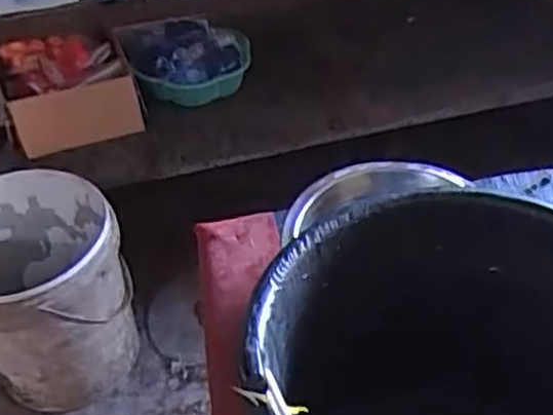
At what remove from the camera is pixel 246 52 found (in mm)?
1582

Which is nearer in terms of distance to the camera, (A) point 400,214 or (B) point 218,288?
(A) point 400,214

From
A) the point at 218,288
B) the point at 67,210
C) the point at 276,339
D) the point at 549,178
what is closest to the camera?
the point at 276,339

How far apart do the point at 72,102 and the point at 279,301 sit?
111.4 cm

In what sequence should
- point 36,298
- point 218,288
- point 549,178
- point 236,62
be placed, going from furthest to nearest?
point 236,62
point 36,298
point 549,178
point 218,288

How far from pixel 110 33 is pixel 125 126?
21.8 centimetres

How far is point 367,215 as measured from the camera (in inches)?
20.28

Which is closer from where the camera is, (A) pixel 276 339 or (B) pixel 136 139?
(A) pixel 276 339

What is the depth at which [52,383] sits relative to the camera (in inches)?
52.93

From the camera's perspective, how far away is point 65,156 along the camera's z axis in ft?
4.691

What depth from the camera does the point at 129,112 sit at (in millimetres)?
1468

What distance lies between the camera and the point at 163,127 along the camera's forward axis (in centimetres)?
151.5

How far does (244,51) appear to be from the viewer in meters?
1.580

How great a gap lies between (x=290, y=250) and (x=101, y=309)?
842 mm

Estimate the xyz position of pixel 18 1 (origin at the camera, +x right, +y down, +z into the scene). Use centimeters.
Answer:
(-78.7, -63.6, 235.5)

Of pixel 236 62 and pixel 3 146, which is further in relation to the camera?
pixel 236 62

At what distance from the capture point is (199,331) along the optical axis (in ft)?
5.191

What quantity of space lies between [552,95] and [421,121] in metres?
0.350

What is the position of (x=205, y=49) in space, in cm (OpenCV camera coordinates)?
(-14.5, -33.0, 154.7)

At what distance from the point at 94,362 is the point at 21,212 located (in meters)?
0.308

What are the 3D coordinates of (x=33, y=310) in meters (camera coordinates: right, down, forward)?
(-0.373, 0.160, 1.178)

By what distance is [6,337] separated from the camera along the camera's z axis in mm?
1239

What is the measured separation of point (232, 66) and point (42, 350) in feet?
2.252
